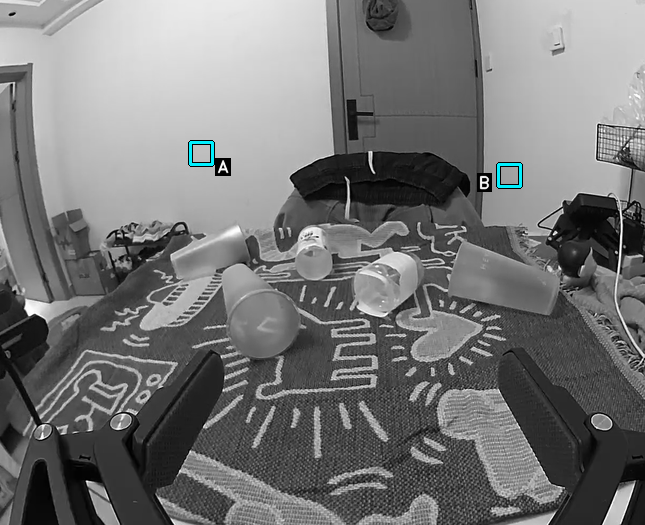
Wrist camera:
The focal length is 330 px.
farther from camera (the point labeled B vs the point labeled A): The point labeled A.
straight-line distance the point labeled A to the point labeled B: 5.9 ft.
